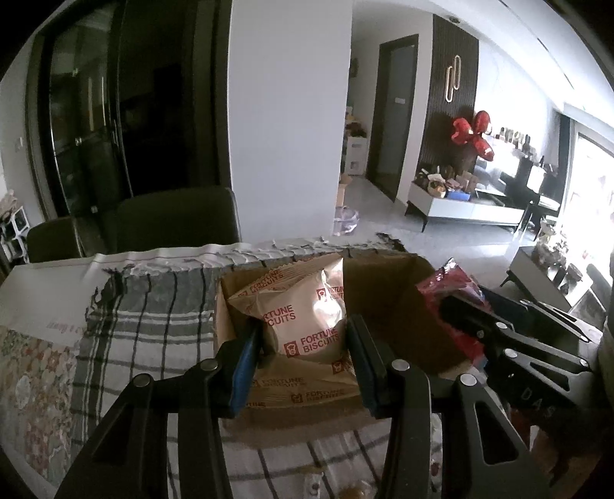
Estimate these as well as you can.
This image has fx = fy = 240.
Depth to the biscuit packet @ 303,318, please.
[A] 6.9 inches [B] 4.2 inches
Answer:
B
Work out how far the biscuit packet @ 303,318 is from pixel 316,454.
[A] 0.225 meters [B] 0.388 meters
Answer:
A
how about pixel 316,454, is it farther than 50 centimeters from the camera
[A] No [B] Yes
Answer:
A
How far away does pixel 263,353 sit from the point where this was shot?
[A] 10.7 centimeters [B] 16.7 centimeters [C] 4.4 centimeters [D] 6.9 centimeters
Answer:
A
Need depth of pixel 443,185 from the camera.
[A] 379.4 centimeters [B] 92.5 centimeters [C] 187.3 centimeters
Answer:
C
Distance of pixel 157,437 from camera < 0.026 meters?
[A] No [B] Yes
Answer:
A
